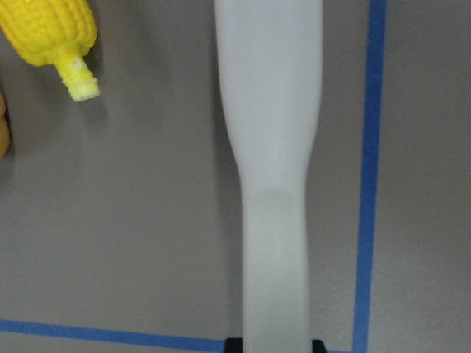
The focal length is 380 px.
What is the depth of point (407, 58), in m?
0.231
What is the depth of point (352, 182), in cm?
24.7
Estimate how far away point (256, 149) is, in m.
0.137
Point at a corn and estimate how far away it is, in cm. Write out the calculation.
Location: (36, 0)
Edges: (9, 40), (86, 2)
Span in pixels = sqrt((86 - 9)^2 + (40 - 2)^2) = 86 px
Real span ≈ 4.9 cm
Distance = focal length * real span / span in pixels = 380 * 4.9 / 86 = 21.7 cm
